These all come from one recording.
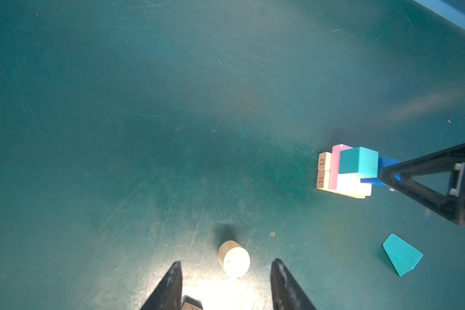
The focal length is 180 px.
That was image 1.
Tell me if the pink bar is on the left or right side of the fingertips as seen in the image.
right
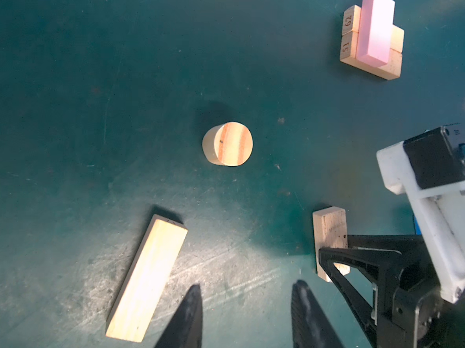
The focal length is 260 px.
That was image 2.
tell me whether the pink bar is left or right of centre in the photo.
right
